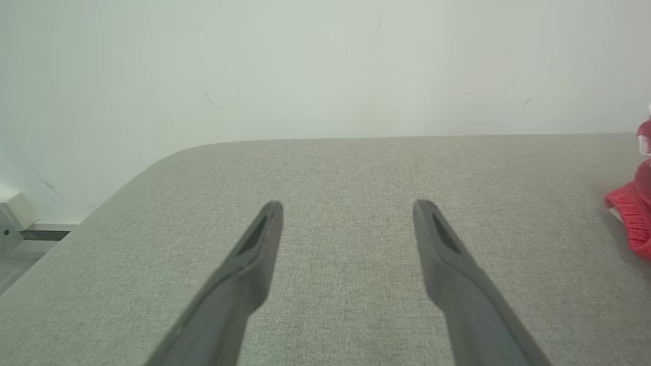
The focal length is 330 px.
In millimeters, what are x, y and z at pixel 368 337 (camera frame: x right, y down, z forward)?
(27, 97, 197)

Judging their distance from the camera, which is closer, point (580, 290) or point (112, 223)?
point (580, 290)

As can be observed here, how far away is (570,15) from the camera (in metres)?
0.505

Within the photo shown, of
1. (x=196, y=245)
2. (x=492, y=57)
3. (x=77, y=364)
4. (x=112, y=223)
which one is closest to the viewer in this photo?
(x=77, y=364)

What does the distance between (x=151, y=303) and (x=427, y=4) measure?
555 millimetres

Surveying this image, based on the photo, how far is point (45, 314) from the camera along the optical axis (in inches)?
9.69

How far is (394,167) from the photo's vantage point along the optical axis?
0.362 metres

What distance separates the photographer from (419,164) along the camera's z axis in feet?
1.202

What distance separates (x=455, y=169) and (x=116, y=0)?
24.98 inches

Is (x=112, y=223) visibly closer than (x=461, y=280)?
No

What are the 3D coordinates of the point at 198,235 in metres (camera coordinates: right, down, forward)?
(-0.113, 0.048, 0.296)

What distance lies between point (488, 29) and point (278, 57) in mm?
357

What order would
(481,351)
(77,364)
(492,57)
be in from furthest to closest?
(492,57) → (77,364) → (481,351)

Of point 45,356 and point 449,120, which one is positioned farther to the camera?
point 449,120

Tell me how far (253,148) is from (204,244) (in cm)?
20.5

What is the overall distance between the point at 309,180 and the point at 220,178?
0.110m

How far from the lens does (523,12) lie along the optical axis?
1.685 ft

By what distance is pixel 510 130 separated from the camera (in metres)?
0.604

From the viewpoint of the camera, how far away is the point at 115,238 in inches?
12.44

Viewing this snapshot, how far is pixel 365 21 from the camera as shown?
1.813 ft

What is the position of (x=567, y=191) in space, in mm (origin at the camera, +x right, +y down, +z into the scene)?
(229, 7, 295)

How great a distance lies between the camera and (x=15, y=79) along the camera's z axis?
689 millimetres

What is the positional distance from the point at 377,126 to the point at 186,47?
37.4 centimetres
